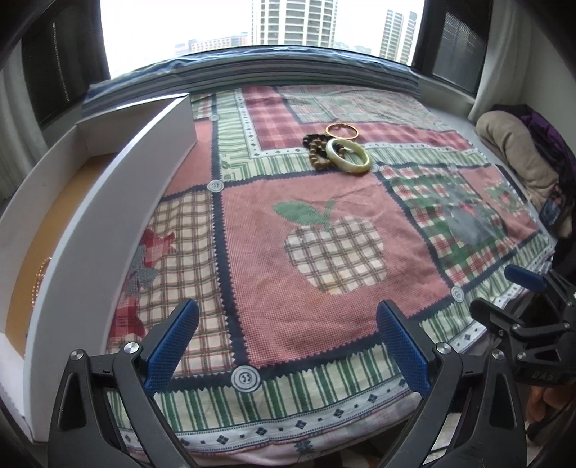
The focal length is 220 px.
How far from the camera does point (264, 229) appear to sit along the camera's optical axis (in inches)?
9.98

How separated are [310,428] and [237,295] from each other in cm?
14.1

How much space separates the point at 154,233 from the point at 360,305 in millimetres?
250

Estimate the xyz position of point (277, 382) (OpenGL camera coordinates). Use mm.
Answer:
(-8, -117, -155)

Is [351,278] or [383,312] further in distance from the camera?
[351,278]

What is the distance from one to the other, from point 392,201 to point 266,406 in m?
0.293

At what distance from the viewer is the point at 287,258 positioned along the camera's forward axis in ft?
0.762

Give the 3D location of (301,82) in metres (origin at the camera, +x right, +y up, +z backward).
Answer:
(0.046, 0.484, -0.565)

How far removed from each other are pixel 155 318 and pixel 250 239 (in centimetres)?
13.3

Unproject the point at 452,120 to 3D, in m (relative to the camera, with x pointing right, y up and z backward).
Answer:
(0.709, 0.504, -0.647)

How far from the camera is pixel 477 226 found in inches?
10.32

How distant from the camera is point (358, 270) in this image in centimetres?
22.5

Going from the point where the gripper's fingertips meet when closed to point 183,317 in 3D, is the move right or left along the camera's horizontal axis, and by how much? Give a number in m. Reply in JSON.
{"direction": "left", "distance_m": 0.048}

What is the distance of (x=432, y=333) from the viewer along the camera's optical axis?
18.1 cm

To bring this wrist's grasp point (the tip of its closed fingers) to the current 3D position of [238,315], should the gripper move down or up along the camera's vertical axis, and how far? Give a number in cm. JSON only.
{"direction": "down", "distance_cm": 3.5}

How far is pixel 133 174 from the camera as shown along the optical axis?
0.665 feet

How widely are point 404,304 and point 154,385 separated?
22.5 cm

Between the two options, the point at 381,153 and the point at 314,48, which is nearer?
the point at 381,153

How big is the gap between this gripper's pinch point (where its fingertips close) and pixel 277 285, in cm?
8.3

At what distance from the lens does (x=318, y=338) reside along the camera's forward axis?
180 millimetres

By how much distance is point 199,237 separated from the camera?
24.3cm

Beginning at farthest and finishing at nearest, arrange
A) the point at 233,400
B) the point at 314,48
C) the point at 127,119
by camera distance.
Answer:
the point at 314,48 → the point at 127,119 → the point at 233,400

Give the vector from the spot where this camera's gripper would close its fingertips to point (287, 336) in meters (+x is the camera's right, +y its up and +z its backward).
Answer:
(0.001, -0.050, -0.050)

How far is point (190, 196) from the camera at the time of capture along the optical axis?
27.9 centimetres

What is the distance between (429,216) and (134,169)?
0.396m

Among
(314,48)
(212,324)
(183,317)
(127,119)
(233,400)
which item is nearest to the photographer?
(183,317)

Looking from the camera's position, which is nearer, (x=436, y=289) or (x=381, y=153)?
(x=436, y=289)
